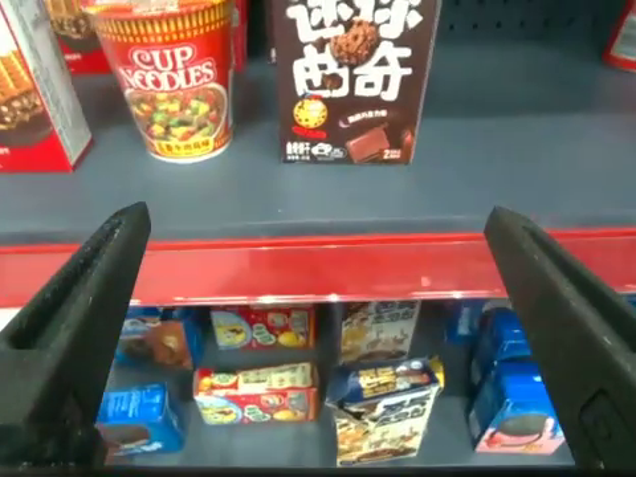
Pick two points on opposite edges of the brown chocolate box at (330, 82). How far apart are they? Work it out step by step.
Actual size ~ 8.6 cm
Edge pixels: (277, 82), (425, 82)
Size in the image = 425 - 277 = 148 px
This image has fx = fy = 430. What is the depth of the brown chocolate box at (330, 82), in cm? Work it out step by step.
Depth = focal length * actual size / size in the image = 430 * 8.6 / 148 = 25.0 cm
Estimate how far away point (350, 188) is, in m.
0.270
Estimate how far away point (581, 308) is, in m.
0.086
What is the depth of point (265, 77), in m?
0.399
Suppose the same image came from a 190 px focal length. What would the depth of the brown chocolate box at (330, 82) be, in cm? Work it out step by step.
Depth = focal length * actual size / size in the image = 190 * 8.6 / 148 = 11.0 cm
